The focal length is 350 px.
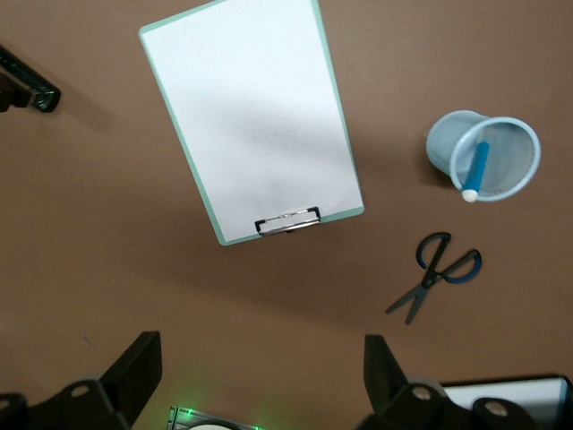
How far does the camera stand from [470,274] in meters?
0.511

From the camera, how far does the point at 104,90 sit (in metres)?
0.462

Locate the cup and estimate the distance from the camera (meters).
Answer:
(446,147), 0.388 meters

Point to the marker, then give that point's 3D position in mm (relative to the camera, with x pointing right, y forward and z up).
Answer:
(475, 167), at (208, 382, 54)

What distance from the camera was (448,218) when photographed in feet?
1.600

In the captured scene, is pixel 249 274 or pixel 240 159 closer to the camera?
pixel 240 159

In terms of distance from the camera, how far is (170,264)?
21.68 inches

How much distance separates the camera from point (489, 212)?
48.1 centimetres

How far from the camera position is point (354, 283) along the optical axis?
536mm

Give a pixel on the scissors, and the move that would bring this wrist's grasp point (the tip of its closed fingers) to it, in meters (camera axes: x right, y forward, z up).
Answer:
(430,279), offset (0.223, 0.354, -0.034)

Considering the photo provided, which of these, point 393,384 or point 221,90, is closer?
point 393,384

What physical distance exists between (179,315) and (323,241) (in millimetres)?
279

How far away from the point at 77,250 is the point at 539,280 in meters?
0.716

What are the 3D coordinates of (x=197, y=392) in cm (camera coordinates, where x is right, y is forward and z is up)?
(-17.1, 64.5, -33.0)

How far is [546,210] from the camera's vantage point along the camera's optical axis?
47.3 centimetres

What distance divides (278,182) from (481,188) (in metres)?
0.253

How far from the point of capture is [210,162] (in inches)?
19.08

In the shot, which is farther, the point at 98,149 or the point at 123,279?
the point at 123,279

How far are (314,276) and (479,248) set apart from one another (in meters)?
0.244

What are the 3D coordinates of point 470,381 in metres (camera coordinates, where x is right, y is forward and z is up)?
(0.309, 0.584, -0.280)
